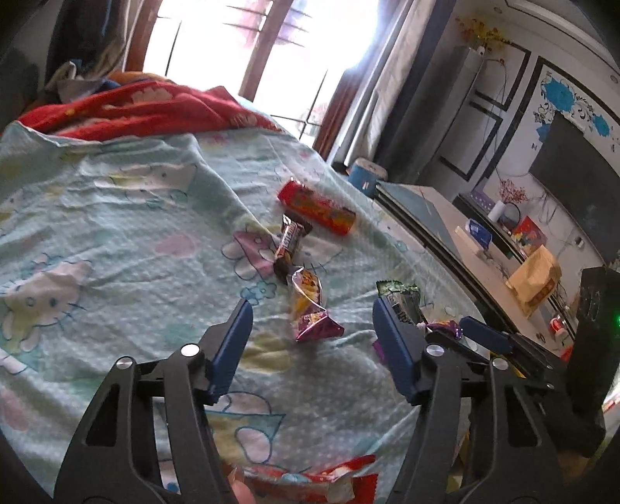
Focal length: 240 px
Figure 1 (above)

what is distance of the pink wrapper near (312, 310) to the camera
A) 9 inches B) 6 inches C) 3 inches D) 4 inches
B
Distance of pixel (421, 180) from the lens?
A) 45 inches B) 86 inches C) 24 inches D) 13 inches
B
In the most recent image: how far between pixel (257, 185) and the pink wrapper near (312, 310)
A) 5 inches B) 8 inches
B
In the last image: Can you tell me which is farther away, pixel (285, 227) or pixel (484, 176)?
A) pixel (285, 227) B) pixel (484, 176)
B
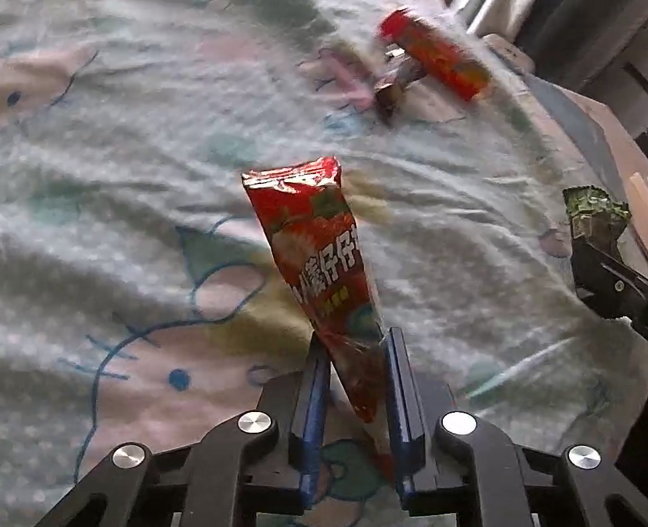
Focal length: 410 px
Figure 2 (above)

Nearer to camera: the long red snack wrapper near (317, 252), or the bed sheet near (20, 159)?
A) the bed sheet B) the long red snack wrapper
B
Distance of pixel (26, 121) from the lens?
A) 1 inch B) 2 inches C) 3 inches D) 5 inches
D
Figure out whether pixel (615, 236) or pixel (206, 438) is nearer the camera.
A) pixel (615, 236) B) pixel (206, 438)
B
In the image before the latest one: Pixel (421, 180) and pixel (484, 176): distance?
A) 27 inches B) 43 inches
A
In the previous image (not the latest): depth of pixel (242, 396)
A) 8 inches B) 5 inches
B
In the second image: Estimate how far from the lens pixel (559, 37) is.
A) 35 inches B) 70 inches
B
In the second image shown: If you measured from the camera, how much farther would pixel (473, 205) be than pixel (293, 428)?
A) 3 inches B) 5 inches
B
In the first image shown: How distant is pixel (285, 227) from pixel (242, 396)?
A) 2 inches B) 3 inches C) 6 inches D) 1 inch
C
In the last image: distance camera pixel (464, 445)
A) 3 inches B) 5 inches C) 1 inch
A
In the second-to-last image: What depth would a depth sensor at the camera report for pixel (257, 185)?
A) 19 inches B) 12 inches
B
